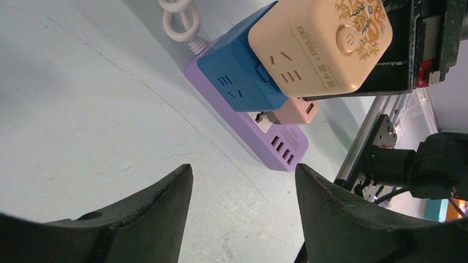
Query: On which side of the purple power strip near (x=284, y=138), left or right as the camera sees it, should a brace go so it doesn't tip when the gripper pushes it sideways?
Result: right
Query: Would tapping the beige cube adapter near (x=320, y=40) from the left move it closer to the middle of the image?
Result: no
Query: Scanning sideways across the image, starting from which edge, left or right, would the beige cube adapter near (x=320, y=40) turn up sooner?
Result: right
